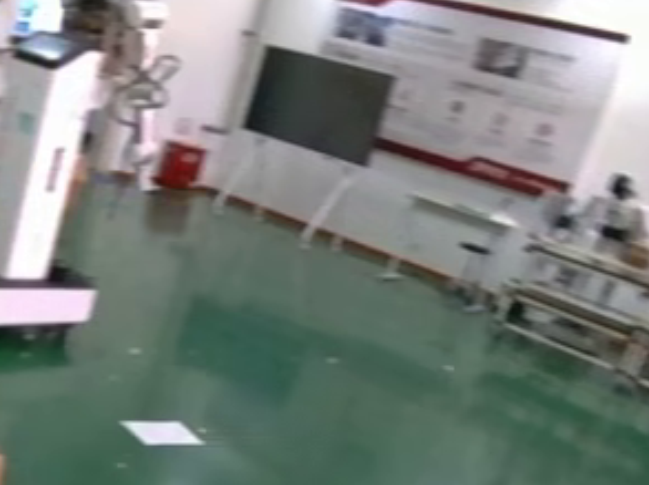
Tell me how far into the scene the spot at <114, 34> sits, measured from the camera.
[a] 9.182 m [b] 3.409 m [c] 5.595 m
b
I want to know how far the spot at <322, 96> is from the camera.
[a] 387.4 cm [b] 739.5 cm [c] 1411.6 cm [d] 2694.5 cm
b
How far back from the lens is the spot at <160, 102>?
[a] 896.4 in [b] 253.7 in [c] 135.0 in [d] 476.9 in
c
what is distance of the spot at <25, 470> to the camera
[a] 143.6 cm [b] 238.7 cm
b
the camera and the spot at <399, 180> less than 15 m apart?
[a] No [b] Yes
b
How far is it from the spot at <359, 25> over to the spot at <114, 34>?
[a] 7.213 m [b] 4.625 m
b
